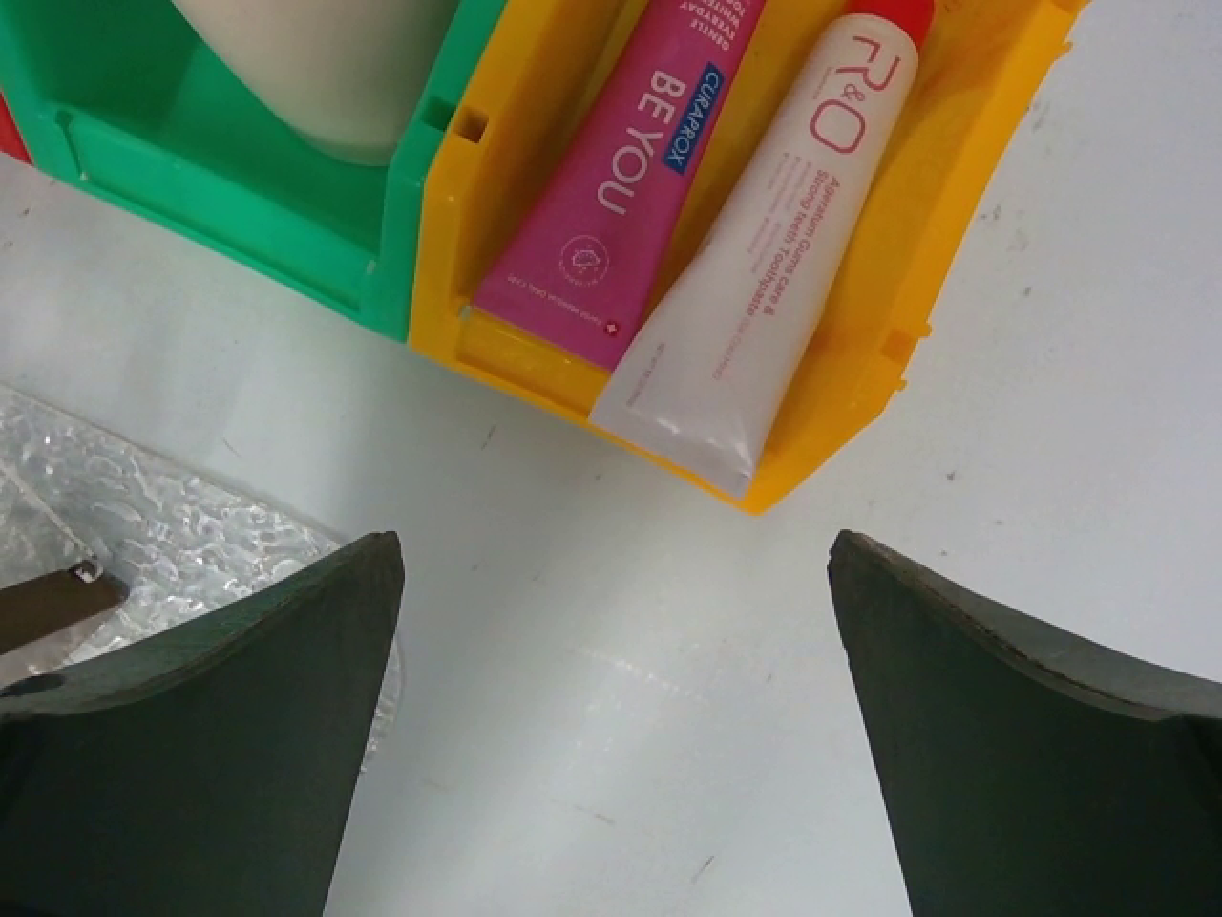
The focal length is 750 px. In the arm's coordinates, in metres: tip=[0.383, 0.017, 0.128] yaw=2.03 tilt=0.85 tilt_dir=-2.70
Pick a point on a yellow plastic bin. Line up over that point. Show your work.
Yellow plastic bin: at (990, 52)
Where the gripper would land: (612, 499)
Offset right in the image ≈ 0.095 m
Offset up in the image ≈ 0.117 m
Image right, in the arm's axes = (cos(yaw), sin(yaw)) = (cos(2.03), sin(2.03)) = (-0.443, 0.896)
Image up, in the arm's axes = (-sin(yaw), cos(yaw)) = (-0.896, -0.443)
Move = offset right · image right + offset up · image up = 0.095 · (-0.443, 0.896) + 0.117 · (-0.896, -0.443) = (-0.147, 0.033) m
Goal = tip + move = (0.383, 0.017) + (-0.147, 0.033) = (0.236, 0.050) m
Distance to move = √((-0.147)² + 0.033²) = 0.151 m
Lined up before the move (within 0.02 m)? 0.151 ≥ 0.02, so no
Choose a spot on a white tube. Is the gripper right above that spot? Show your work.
White tube: at (694, 392)
Where the gripper would land: (612, 499)
Offset right in the image ≈ 0.023 m
Offset up in the image ≈ 0.035 m
Image right, in the arm's axes = (cos(yaw), sin(yaw)) = (cos(2.03), sin(2.03)) = (-0.443, 0.896)
Image up, in the arm's axes = (-sin(yaw), cos(yaw)) = (-0.896, -0.443)
Move = offset right · image right + offset up · image up = 0.023 · (-0.443, 0.896) + 0.035 · (-0.896, -0.443) = (-0.042, 0.005) m
Goal = tip + move = (0.383, 0.017) + (-0.042, 0.005) = (0.341, 0.022) m
Distance to move = √((-0.042)² + 0.005²) = 0.042 m
Lined up (within 0.02 m)? 0.042 ≥ 0.02, so no
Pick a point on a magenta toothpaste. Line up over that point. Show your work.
Magenta toothpaste: at (575, 276)
Where the gripper would land: (612, 499)
Offset right in the image ≈ -0.009 m
Offset up in the image ≈ 0.067 m
Image right, in the arm's axes = (cos(yaw), sin(yaw)) = (cos(2.03), sin(2.03)) = (-0.443, 0.896)
Image up, in the arm's axes = (-sin(yaw), cos(yaw)) = (-0.896, -0.443)
Move = offset right · image right + offset up · image up = -0.009 · (-0.443, 0.896) + 0.067 · (-0.896, -0.443) = (-0.056, -0.038) m
Goal = tip + move = (0.383, 0.017) + (-0.056, -0.038) = (0.327, -0.021) m
Distance to move = √((-0.056)² + (-0.038)²) = 0.068 m
Lined up before the move (within 0.02 m)? 0.068 ≥ 0.02, so no
